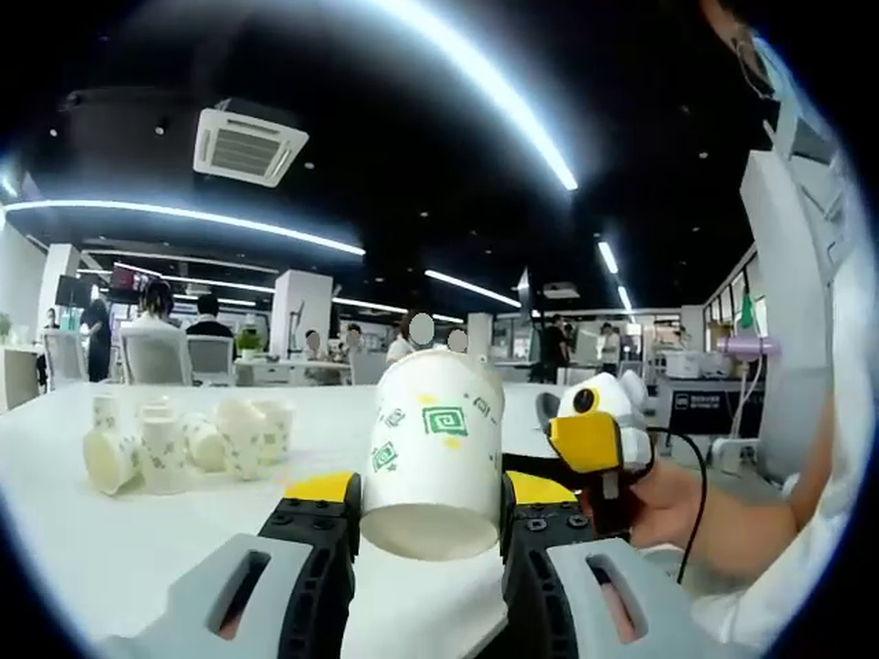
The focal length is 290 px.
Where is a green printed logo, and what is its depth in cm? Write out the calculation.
Position in the image: (441, 419)
Opposite edges: (423, 421), (464, 421)
Span in the image = 464 - 423 = 41 px
Real span ≈ 1.6 cm
Distance from the camera = focal length * real span / span in the image = 290 * 1.6 / 41 = 11.3 cm
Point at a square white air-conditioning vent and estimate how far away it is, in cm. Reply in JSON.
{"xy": [252, 150], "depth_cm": 161.5}
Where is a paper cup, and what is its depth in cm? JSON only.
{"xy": [431, 474], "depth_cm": 8.9}
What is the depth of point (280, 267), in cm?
465.3
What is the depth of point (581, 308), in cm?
520.1
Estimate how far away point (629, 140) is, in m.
1.573
